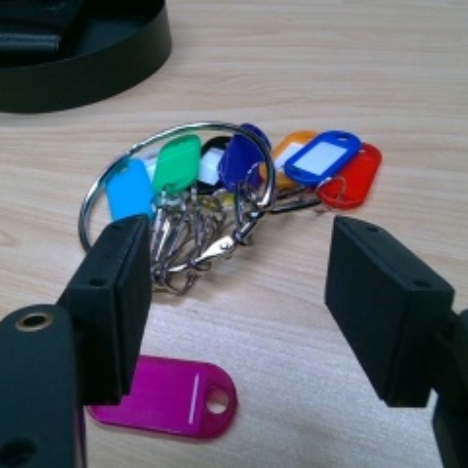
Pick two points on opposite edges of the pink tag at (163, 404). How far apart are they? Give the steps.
True size ≈ 2.1 cm
Edges: (159, 432), (172, 359)
Size in the image = √((172 − 159)² + (432 − 359)²) = 74 px
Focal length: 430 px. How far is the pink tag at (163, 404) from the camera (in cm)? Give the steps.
Distance = focal length × true size / size in the image = 430 × 2.1 / 74 = 12.2 cm
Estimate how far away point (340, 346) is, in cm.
13.8
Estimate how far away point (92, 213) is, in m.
0.195
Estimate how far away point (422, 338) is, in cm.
7.3
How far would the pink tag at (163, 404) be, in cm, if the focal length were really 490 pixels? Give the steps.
Distance = focal length × true size / size in the image = 490 × 2.1 / 74 = 13.9 cm
